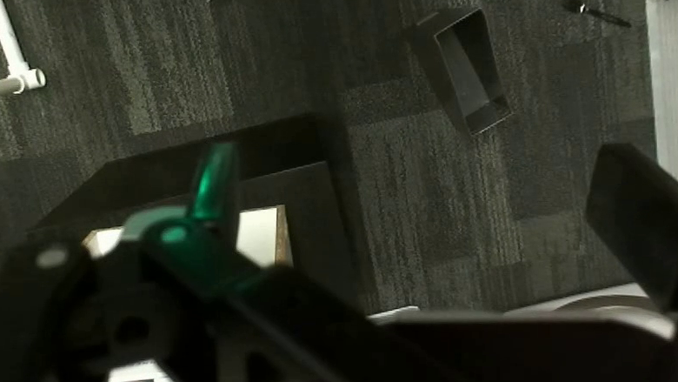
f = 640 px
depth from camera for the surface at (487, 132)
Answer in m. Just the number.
1.40
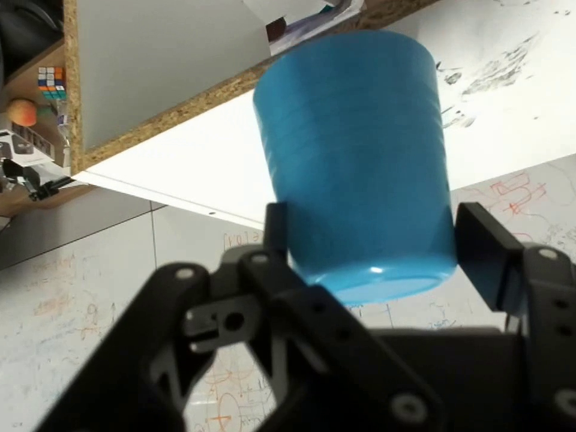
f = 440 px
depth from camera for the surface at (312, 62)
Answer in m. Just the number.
0.16
